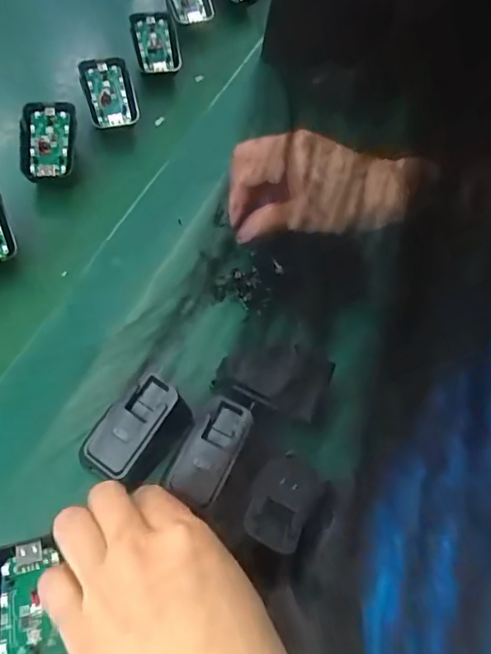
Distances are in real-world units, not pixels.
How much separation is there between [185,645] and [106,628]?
3.1 centimetres

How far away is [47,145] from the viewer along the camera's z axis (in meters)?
0.422

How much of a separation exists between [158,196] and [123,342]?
0.481 ft

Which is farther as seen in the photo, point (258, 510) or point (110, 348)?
point (110, 348)

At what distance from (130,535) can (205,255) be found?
0.798 feet

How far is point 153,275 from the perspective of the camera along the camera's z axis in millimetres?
392

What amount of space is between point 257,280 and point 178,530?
22.2 centimetres

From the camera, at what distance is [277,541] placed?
0.887ft

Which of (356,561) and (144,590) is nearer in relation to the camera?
(144,590)

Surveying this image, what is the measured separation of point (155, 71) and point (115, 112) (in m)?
0.076

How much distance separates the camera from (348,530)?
0.946 ft

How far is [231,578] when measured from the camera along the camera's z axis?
204mm

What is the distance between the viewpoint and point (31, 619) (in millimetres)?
242

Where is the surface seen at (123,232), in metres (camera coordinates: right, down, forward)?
(-0.098, -0.075, 0.416)

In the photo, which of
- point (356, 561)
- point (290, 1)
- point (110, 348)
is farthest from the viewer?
point (290, 1)

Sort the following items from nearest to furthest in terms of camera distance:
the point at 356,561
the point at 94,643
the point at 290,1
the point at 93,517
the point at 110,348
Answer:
1. the point at 94,643
2. the point at 93,517
3. the point at 356,561
4. the point at 110,348
5. the point at 290,1

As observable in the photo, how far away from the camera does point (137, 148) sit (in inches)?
18.32

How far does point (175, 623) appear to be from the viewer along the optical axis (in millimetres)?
188

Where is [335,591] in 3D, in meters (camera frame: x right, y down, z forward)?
(0.045, 0.133, 0.267)

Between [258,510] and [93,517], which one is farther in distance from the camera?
[258,510]

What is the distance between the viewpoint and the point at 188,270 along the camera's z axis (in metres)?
0.397

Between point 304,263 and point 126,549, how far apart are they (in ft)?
0.817

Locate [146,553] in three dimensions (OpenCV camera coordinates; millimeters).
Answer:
(-39, 89, 203)
